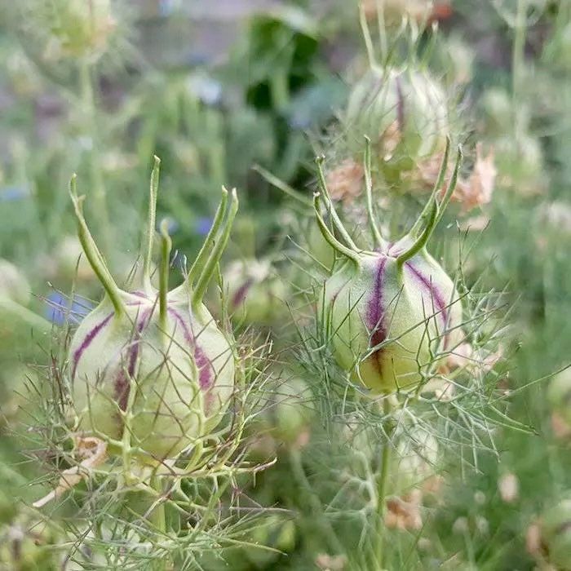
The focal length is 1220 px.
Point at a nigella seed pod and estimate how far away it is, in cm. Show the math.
Position in the image: (152, 350)
Endpoints: (139, 460), (157, 159)
Span in pixels = √((157 - 139)² + (460 - 159)²) = 302 px
Real span ≈ 4.7 cm
Depth = focal length × real span / span in pixels = 1220 × 4.7 / 302 = 19.0 cm
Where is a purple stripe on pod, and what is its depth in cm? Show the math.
Position in the image: (377, 315)
Endpoints: (378, 374), (379, 257)
Span in pixels = √((379 - 378)² + (374 - 257)²) = 117 px
Real span ≈ 2.0 cm
Depth = focal length × real span / span in pixels = 1220 × 2.0 / 117 = 20.9 cm
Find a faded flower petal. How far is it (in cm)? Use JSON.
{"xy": [346, 181], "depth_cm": 26.9}
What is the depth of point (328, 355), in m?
0.218
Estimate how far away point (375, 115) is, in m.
0.258
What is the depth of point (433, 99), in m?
0.257
